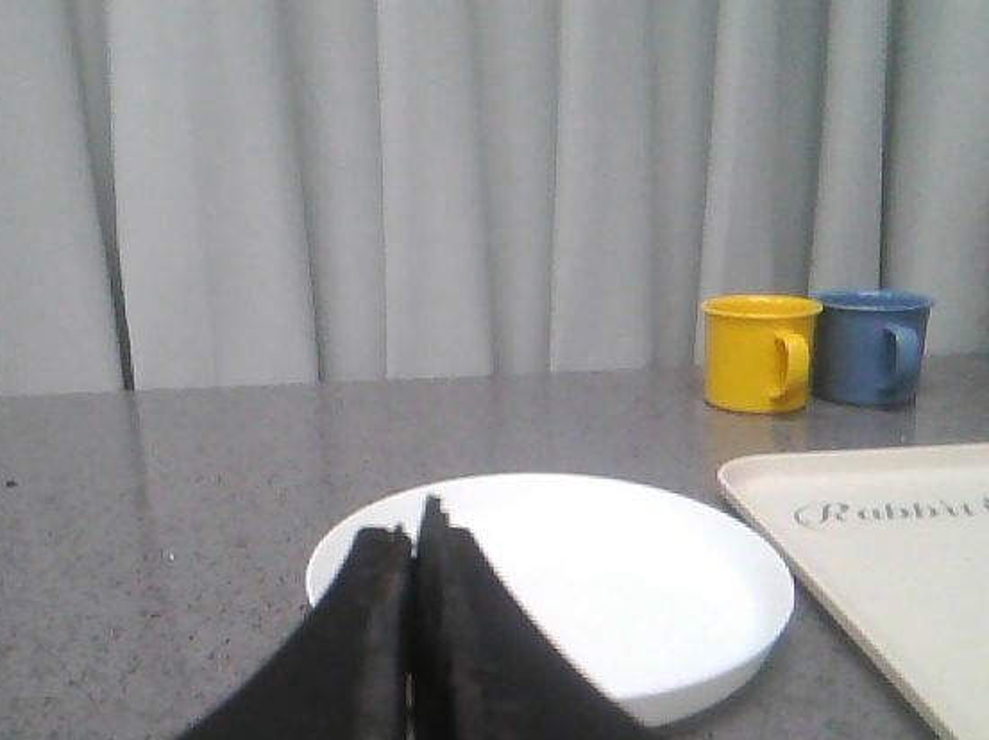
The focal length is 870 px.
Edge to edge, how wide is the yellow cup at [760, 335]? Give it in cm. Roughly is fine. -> 7
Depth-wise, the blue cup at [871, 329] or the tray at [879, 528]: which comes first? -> tray
